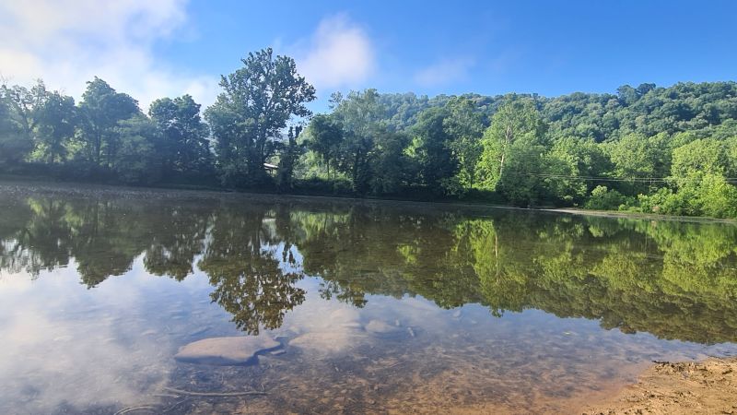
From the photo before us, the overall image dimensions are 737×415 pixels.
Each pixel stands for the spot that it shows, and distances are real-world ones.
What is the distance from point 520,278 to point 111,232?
1261 cm

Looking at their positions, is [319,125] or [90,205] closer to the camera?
[90,205]

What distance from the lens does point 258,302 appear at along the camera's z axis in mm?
7285

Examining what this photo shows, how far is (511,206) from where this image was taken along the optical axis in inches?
2154

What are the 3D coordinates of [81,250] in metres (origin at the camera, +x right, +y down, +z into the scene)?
(-7.26, 1.08, 10.59)

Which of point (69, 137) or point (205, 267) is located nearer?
point (205, 267)

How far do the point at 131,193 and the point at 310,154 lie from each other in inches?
1028

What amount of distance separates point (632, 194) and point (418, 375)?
6639 centimetres

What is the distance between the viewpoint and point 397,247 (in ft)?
47.5

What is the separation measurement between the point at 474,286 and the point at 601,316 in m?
2.61

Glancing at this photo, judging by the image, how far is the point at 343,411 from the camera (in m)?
3.96

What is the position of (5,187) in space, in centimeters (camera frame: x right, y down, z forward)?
(-2806, -153, 3241)

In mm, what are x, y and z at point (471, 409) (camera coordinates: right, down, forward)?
(1022, 2002, 4164)

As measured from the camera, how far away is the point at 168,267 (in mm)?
9414

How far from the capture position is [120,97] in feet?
171

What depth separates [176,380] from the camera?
4359 millimetres

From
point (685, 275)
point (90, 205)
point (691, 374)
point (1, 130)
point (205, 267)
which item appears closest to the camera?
point (691, 374)

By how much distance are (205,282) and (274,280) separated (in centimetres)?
139

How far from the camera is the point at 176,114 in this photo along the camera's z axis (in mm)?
53156

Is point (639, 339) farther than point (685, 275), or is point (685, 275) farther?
point (685, 275)

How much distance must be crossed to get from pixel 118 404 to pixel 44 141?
57015 millimetres

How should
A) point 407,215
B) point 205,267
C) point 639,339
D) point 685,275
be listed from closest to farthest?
1. point 639,339
2. point 205,267
3. point 685,275
4. point 407,215

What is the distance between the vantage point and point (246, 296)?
24.9 feet
